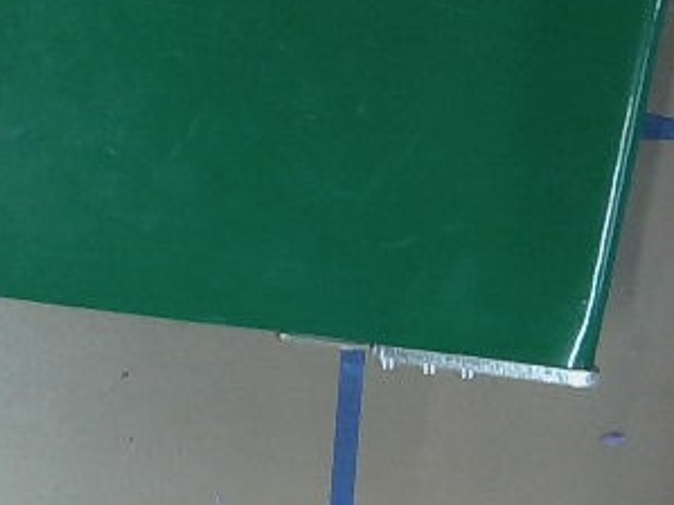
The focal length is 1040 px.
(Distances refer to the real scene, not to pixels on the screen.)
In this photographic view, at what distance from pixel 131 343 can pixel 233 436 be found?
2.27 inches

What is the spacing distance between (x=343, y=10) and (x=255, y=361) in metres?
0.155

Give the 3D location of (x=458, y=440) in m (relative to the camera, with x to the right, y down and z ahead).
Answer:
(0.052, 0.080, 0.443)

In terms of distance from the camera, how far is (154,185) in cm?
34.2

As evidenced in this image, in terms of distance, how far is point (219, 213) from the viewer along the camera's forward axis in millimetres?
345

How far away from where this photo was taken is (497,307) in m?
0.358

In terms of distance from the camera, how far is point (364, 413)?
0.437m

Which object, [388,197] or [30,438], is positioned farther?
[30,438]

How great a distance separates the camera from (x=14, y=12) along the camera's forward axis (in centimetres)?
33.2

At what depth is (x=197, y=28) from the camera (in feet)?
1.107

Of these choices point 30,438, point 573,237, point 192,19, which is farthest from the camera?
point 30,438

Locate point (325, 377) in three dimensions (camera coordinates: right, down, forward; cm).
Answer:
(-0.5, 5.2, 43.2)

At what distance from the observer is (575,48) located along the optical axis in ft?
1.145

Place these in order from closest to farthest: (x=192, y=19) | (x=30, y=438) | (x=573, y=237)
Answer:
1. (x=192, y=19)
2. (x=573, y=237)
3. (x=30, y=438)

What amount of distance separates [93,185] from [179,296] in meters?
0.046

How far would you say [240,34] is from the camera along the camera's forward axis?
13.34 inches

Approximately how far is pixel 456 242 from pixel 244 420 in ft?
0.436

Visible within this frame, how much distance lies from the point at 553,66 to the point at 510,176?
3.9 cm

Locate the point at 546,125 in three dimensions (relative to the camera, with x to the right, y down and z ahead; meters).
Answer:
(0.070, -0.042, 0.352)

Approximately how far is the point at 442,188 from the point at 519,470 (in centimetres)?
15.6

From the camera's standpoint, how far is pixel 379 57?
34.4 cm

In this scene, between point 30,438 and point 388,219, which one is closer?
point 388,219

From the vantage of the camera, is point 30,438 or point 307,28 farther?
point 30,438
